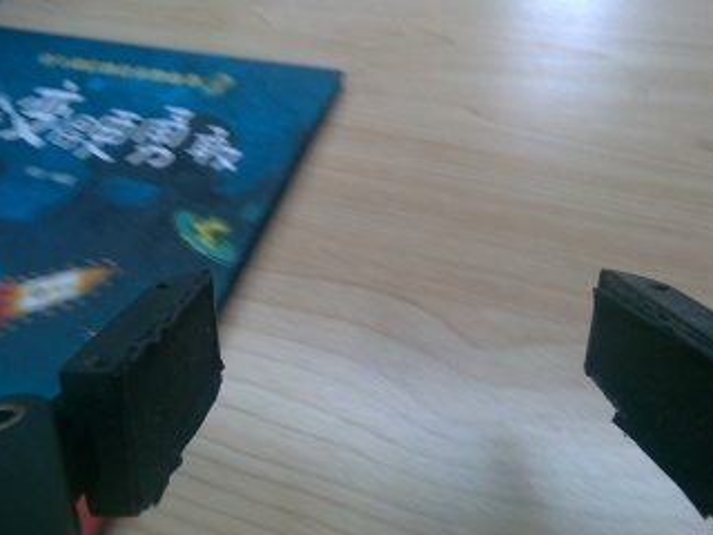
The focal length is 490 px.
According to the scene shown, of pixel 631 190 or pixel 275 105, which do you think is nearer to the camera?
pixel 631 190

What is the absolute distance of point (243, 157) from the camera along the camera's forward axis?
0.190 m

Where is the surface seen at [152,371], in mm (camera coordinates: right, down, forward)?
(-29, 15, 69)

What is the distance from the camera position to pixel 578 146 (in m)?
0.194

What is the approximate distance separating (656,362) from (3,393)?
166 mm

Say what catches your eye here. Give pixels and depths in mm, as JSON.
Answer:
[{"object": "book", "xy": [56, 190], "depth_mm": 188}]

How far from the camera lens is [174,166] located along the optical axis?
19.0 cm

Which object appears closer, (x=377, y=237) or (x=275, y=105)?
(x=377, y=237)

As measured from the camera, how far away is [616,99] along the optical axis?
0.680 feet

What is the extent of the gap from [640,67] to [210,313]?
0.227 meters

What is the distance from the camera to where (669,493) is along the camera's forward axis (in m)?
0.123

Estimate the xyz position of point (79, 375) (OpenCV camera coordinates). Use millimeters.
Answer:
(-36, 14, 62)

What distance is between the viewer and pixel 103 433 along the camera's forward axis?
0.209 ft

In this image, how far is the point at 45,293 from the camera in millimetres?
161

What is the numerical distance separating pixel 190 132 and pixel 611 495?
0.193 metres

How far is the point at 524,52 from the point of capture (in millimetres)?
230

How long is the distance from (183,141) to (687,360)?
188 millimetres

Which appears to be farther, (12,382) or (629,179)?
(629,179)
